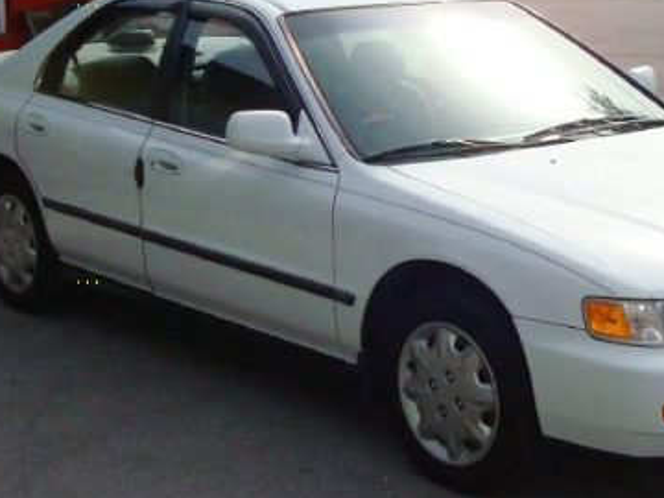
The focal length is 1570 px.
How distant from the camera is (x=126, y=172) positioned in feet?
20.7

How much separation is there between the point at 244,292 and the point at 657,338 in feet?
5.92

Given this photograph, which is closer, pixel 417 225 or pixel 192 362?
pixel 417 225

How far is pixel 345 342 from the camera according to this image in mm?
5347

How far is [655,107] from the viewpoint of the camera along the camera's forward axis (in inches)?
242

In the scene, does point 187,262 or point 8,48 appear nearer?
point 187,262

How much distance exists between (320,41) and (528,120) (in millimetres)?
838

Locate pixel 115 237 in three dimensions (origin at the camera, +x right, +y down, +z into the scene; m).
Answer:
(-0.87, -0.05, 6.41)

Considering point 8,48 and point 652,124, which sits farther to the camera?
point 8,48

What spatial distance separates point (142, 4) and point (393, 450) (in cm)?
235

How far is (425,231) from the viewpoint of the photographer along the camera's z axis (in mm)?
4946

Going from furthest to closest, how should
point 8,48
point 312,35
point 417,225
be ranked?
point 8,48 > point 312,35 > point 417,225

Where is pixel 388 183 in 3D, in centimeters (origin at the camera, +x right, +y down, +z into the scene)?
(19, -22, 519)

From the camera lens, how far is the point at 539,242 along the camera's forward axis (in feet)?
15.3

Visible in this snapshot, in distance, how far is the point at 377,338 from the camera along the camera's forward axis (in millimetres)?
5186

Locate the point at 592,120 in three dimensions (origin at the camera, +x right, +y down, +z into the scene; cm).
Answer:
(98, -48, 584)

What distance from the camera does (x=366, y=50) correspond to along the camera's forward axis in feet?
19.3

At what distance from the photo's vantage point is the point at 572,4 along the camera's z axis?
27.7 meters

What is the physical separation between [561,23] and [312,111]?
17.9 metres

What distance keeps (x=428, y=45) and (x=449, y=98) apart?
0.32 meters

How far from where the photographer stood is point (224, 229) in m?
5.80

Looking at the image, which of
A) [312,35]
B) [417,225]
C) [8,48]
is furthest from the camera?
[8,48]

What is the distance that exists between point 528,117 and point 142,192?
1561 millimetres
